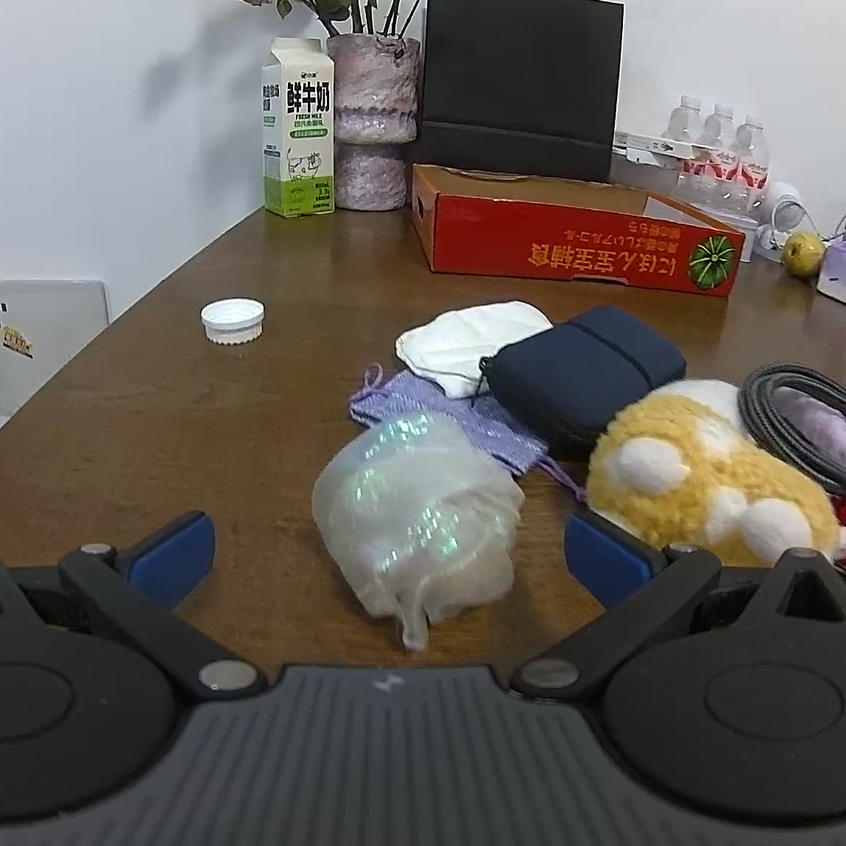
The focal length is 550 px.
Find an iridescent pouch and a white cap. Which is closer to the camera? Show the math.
Iridescent pouch: pixel (420, 523), depth: about 14.3 cm
White cap: pixel (233, 322), depth: about 33.7 cm
Compare the depths: 14.3 < 33.7
Closer: iridescent pouch
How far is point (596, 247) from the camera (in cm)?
47.7
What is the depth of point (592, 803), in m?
0.038
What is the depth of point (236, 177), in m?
0.825
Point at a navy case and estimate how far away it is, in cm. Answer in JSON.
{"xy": [589, 372], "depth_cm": 26.2}
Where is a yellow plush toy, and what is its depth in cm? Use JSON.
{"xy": [710, 478], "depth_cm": 16.1}
